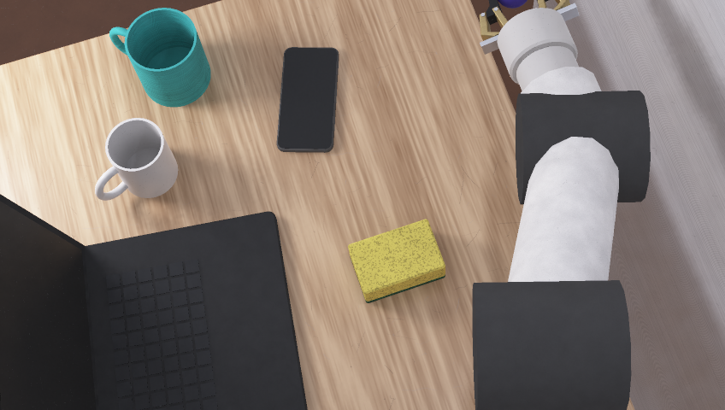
(1) Give me the range from the camera to the spot at pixel 294,67. Measure in m.
Solution: It's roughly 1.50 metres from the lens.
(2) Please report the distance between the lens and the phone at 308,100. Measure in m.
Solution: 1.48 metres.
(3) What's the depth of the spot at pixel 192,14 in this frame, in m?
Solution: Maybe 1.55 metres.
(4) i need the depth for the sponge at 397,260
Measure in m.
Solution: About 1.36 metres.
(5) How far into the scene is the mug at 165,49, counting from the camera, in m?
Solution: Its depth is about 1.53 metres.
(6) Report the depth value at the spot at pixel 210,408. Measure in m.
Solution: Maybe 1.33 metres.
(7) Length of the straight line joining the sponge at 397,260 and the mug at 165,49, in m?
Solution: Around 0.43 metres, point to point.
(8) Estimate how far the spot at pixel 210,408 lies from the phone at 308,100 in the physical scene. Measure in m.
Solution: 0.40 metres or so.
